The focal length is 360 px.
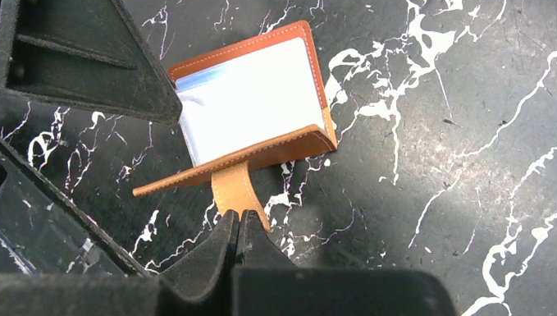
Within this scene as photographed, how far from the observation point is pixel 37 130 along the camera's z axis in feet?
1.006

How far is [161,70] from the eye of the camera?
0.557ft

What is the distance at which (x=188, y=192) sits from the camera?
26.1cm

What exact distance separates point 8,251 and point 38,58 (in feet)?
0.845

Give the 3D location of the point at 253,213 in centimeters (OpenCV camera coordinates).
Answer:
(-1.0, 2.2, 13.7)

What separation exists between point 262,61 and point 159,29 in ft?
0.329

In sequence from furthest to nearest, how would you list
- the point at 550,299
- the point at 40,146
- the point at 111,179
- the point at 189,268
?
the point at 40,146 > the point at 111,179 > the point at 550,299 > the point at 189,268

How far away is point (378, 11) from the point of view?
0.762 feet

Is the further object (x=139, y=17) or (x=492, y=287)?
(x=139, y=17)

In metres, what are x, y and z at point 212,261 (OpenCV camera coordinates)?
(-0.016, 0.026, 0.087)

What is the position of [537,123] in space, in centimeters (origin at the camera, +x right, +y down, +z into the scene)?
(14.3, -1.9, 20.4)

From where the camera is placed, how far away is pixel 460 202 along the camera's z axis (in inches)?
8.31

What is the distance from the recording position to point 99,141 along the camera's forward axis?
28.6cm

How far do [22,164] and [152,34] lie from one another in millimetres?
172

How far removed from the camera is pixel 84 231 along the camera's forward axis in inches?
11.31

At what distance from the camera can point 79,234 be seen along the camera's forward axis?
0.289 m

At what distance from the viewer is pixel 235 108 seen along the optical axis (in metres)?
0.233

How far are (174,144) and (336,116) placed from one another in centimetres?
12.2

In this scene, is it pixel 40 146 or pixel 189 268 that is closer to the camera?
pixel 189 268

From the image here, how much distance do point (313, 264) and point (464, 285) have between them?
0.290ft

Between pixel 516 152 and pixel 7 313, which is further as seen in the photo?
pixel 516 152

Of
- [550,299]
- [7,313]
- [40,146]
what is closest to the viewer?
[7,313]

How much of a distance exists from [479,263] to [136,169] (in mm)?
243
